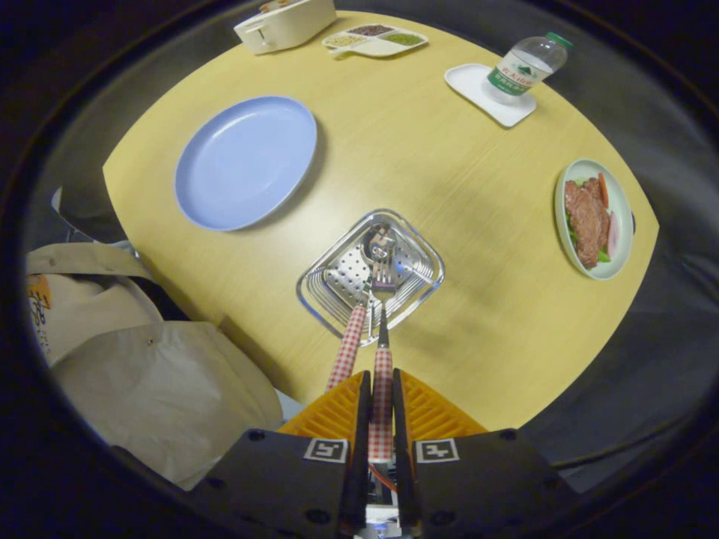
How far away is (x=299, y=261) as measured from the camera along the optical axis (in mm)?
286

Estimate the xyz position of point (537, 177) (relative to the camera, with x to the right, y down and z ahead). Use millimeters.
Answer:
(233, -150, 245)

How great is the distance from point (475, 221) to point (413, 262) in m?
0.09

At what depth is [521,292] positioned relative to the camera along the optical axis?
0.27 meters

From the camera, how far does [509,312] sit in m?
0.27

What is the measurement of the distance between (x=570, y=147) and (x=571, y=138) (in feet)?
0.09

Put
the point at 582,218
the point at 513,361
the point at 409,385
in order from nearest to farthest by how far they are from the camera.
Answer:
the point at 409,385 → the point at 582,218 → the point at 513,361

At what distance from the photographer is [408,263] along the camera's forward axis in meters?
0.27

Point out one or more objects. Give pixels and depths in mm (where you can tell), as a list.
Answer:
- blue plate (245,161): 267 mm
- divided dish (374,39)
- fork (383,288)
- wire cutlery holder (317,290)
- water bottle (526,66)
- spoon (349,350): 158 mm

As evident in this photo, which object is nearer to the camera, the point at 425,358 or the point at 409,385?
the point at 409,385

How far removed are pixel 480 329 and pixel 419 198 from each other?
0.661 ft

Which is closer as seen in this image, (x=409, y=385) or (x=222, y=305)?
(x=409, y=385)

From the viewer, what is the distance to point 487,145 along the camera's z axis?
24.8 centimetres

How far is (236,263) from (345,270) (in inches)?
5.93

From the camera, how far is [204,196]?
0.28 meters

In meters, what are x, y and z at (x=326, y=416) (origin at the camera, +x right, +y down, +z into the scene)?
(-0.017, 0.073, 0.089)

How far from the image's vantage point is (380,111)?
0.833ft

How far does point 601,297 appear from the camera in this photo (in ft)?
0.82
